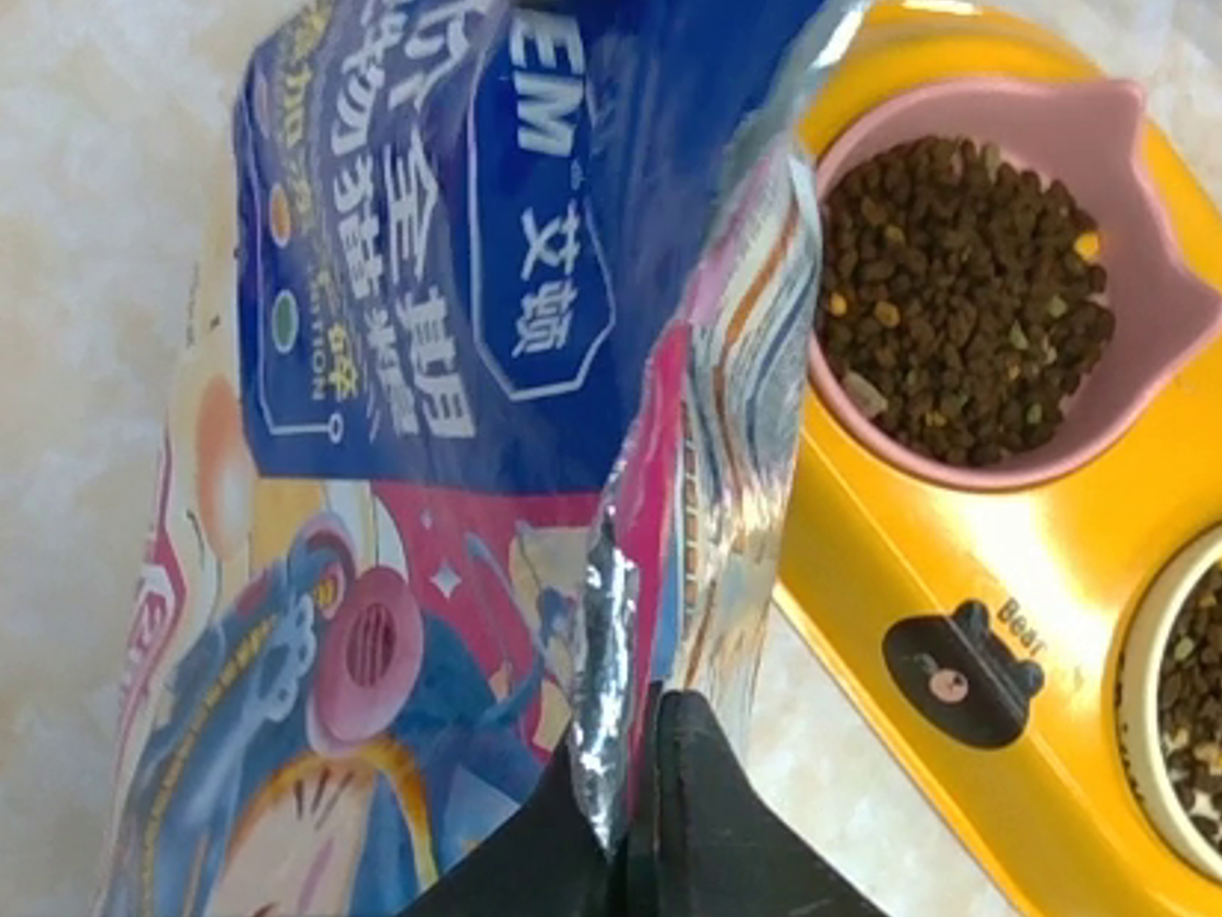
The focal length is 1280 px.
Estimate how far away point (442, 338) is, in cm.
16.4
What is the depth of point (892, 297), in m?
0.404
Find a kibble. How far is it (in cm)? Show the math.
Position in the image: (963, 288)
Opposite edges: (956, 465), (978, 147)
Apparent size = √((978 - 956)² + (465 - 147)²) = 319 px
Physical size ≈ 10.8 cm
Distance from the camera = focal length × physical size / apparent size = 1280 × 10.8 / 319 = 43.3 cm
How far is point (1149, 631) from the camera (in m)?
0.395
